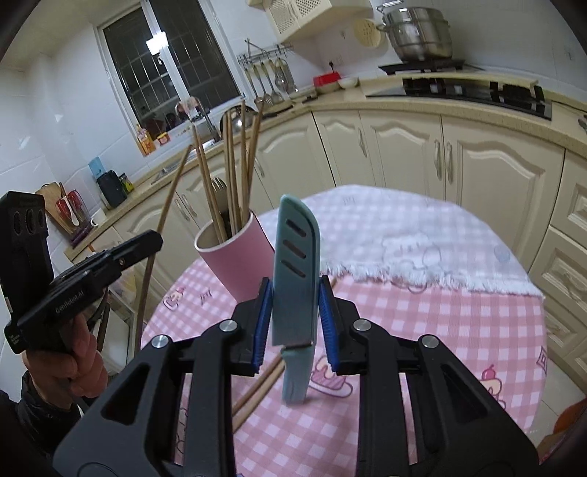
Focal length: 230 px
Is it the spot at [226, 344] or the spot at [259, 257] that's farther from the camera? The spot at [259, 257].
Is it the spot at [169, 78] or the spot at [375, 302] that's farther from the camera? The spot at [169, 78].
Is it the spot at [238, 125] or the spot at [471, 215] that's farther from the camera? The spot at [238, 125].
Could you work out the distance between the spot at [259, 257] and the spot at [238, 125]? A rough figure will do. 117 centimetres.
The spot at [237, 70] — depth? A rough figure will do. 140 centimetres.
